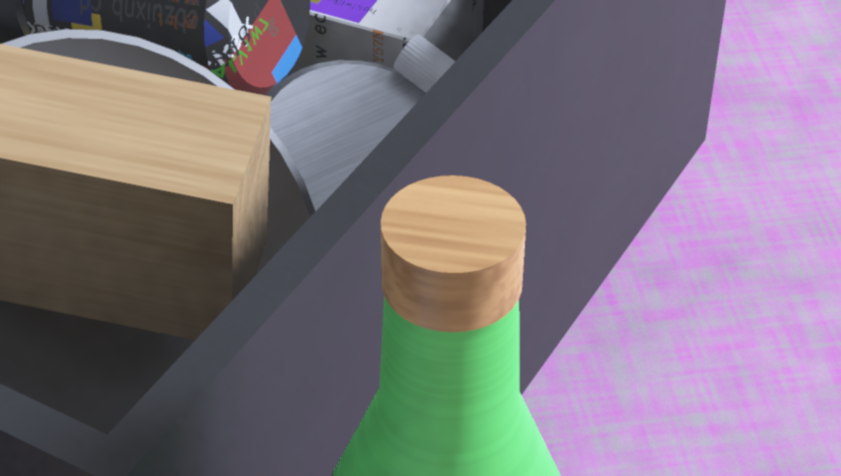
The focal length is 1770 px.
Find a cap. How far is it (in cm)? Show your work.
Location: (422, 62)
Edges: (410, 79), (435, 47)
Size in the image = √((435 - 410)² + (79 - 47)²) = 41 px
Actual size ≈ 1.5 cm
Depth = focal length × actual size / size in the image = 1770 × 1.5 / 41 = 64.8 cm
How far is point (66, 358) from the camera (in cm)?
56.3
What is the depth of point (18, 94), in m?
0.508
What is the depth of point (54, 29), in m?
0.646
